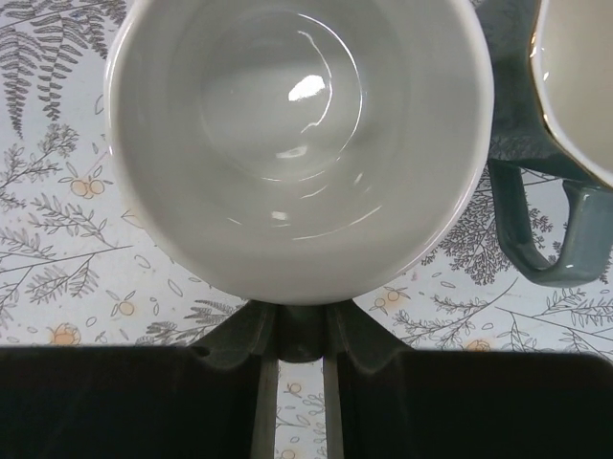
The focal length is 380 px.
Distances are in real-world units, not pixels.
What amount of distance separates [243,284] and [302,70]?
0.092 metres

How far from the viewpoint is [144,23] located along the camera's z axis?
0.297ft

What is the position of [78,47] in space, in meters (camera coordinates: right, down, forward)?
(-0.119, -0.097, 0.194)

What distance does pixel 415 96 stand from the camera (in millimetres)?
113

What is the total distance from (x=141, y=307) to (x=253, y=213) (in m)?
0.146

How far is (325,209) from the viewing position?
128 millimetres

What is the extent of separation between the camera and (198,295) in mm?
229

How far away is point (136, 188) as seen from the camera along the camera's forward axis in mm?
90

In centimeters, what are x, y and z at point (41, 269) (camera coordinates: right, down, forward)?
(-16.1, 2.2, 22.6)

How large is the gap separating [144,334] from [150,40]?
0.191m

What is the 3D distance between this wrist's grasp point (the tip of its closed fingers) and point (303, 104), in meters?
0.072

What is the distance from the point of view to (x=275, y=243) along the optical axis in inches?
4.46

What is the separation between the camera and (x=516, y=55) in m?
0.097

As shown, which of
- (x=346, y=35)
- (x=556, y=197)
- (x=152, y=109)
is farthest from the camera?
(x=556, y=197)

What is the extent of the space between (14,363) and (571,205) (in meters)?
0.137

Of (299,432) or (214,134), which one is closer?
(214,134)

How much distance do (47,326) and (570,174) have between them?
28.3 cm

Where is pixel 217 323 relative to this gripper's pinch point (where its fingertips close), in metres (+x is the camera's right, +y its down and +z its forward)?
(-0.054, 0.037, 0.085)

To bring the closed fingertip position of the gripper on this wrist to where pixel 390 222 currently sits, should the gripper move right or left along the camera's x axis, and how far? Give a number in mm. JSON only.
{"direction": "right", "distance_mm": 26}

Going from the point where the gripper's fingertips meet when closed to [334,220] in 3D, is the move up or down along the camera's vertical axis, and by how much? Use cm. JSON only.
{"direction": "up", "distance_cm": 2.3}

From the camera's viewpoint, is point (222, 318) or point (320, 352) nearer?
point (320, 352)

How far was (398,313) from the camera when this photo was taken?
0.230 metres

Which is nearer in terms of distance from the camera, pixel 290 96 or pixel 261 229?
pixel 261 229

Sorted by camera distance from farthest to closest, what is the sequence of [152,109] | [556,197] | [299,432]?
1. [299,432]
2. [556,197]
3. [152,109]

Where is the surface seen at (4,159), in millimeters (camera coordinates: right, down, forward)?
(-170, -42, 209)

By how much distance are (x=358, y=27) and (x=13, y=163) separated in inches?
8.03

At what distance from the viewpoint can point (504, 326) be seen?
9.11 inches
